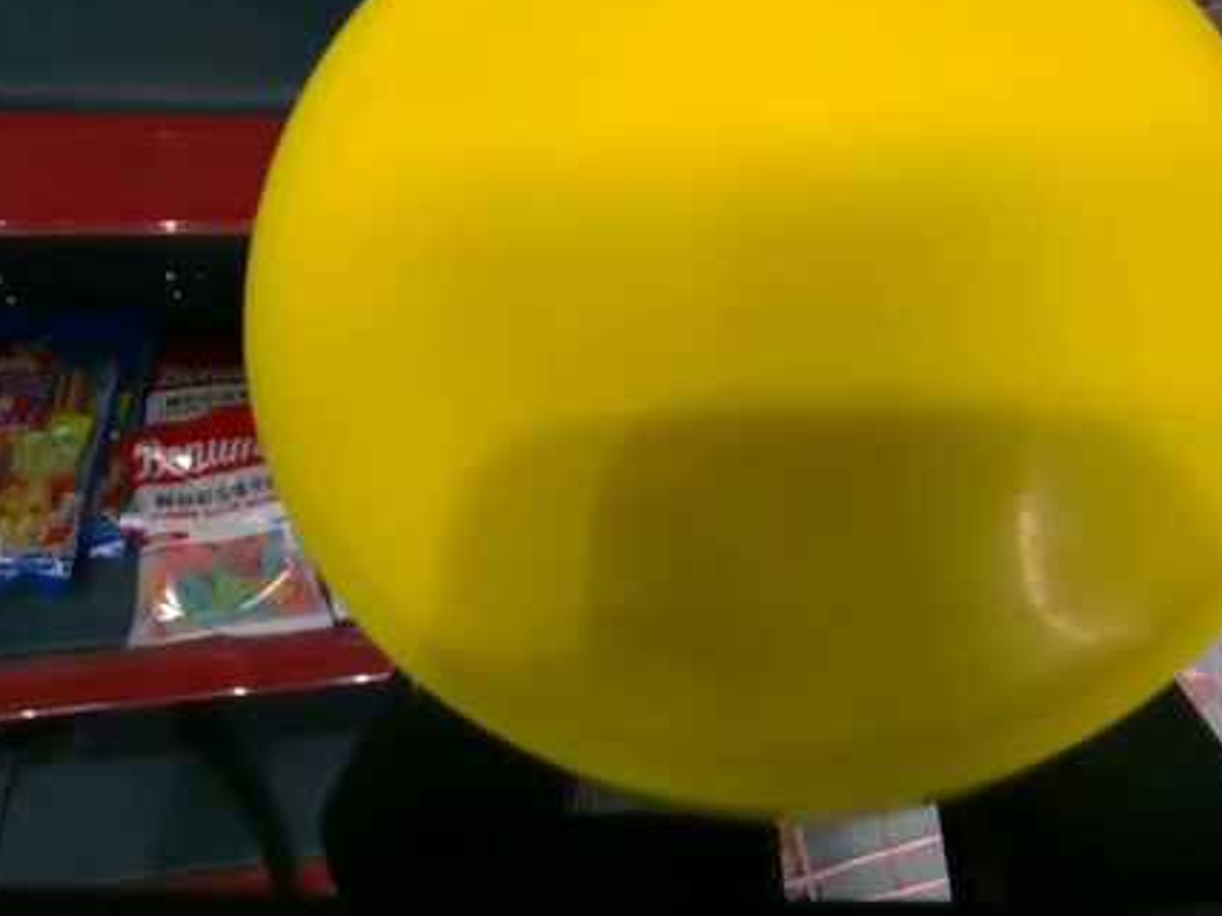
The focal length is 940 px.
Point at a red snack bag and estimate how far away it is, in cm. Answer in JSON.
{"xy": [227, 582], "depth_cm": 64.9}
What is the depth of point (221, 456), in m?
0.68
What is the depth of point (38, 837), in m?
0.89
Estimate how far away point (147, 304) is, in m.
0.78
